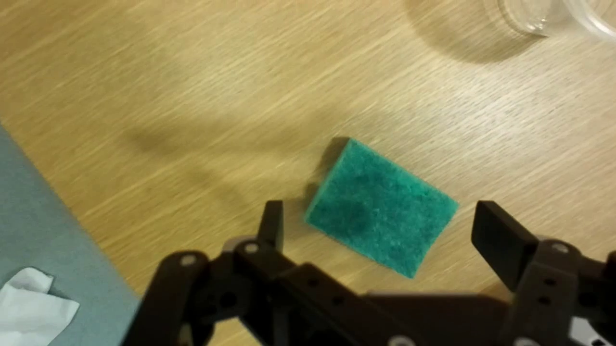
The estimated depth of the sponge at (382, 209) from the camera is 227 millimetres.
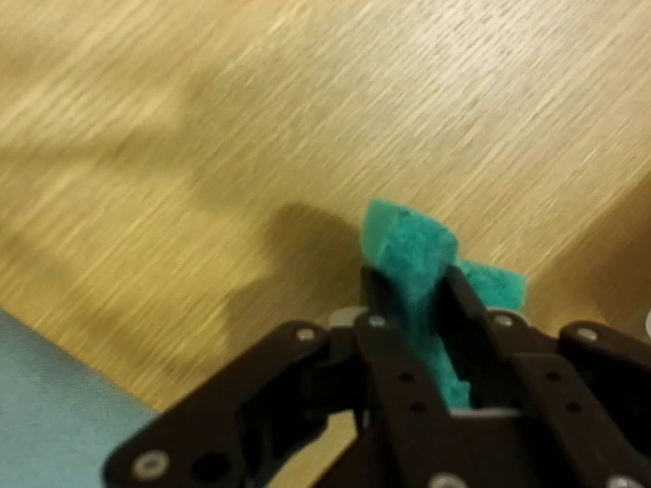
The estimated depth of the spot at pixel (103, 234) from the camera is 171 millimetres.
